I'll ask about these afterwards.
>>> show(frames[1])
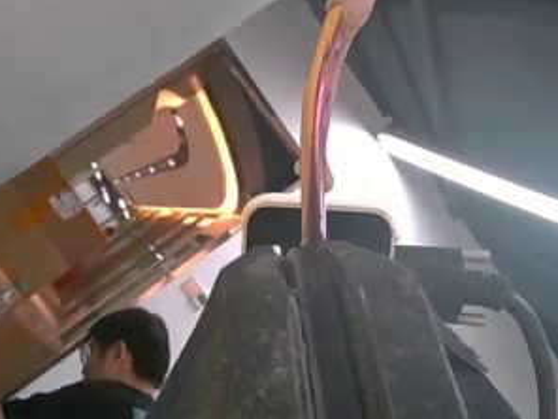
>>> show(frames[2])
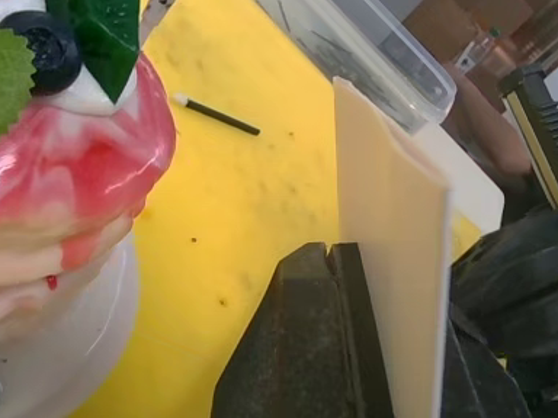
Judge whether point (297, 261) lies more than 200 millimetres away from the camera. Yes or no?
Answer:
No.
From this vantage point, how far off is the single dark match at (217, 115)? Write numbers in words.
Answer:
Two hundred ninety millimetres.
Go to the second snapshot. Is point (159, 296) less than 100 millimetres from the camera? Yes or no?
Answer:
No.
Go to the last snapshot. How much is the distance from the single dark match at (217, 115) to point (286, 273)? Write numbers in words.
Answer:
Two hundred seventeen millimetres.
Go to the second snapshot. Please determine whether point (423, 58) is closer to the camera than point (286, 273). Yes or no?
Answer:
No.
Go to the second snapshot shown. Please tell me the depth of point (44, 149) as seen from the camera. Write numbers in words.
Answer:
One hundred six millimetres.
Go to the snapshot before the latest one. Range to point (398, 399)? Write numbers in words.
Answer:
Sixty-three millimetres.
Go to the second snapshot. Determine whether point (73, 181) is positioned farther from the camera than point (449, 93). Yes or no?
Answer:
No.
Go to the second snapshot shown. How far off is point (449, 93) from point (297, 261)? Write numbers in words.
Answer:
Four hundred fifty-nine millimetres.
